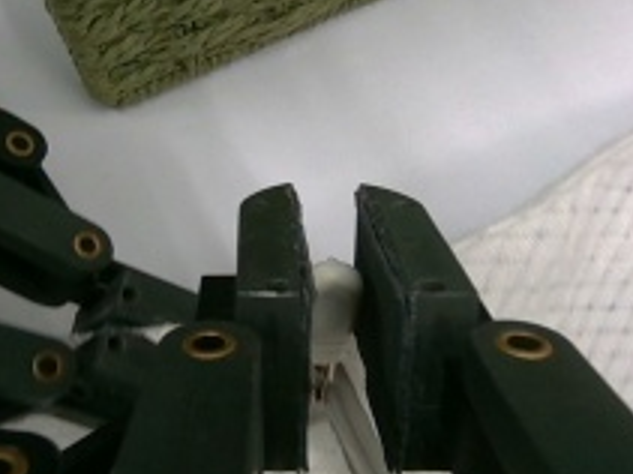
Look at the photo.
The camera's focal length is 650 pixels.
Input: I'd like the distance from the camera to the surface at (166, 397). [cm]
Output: 7.3 centimetres.
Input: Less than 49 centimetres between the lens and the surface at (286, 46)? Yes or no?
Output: Yes.
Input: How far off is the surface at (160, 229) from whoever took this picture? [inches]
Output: 7.2 inches.
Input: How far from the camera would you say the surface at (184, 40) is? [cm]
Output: 17.5 centimetres.
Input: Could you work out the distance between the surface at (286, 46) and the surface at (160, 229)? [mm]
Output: 71 millimetres.
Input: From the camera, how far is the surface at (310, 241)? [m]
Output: 0.184 metres.
